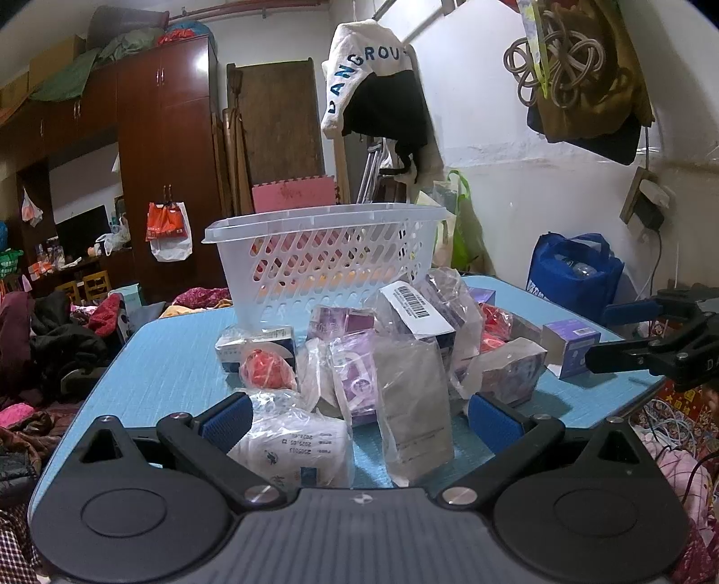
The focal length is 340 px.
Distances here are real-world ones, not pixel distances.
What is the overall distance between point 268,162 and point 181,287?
1295 millimetres

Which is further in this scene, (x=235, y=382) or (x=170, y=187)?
(x=170, y=187)

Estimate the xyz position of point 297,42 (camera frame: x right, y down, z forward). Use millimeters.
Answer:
(-573, -2544, 2254)

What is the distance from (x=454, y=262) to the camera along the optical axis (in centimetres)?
113.8

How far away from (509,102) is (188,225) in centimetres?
216.5

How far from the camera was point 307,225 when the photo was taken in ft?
1.057

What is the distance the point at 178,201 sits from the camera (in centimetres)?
208.2

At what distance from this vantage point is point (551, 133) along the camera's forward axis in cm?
50.0

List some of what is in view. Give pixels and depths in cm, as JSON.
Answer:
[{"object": "white basket", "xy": [323, 260], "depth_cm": 35.4}, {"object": "white packet", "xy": [296, 449], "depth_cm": 15.3}]

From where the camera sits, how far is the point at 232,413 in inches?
4.53

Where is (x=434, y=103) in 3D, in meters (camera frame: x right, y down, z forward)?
(0.324, -0.931, 1.204)

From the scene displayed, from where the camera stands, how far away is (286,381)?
0.239 m

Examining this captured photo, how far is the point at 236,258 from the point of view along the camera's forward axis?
326 mm

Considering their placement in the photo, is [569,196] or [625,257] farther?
[569,196]

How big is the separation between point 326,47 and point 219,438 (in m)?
3.396

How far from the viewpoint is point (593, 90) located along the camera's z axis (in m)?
0.353

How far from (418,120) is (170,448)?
1.550 m

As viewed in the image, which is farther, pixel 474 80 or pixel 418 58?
pixel 418 58
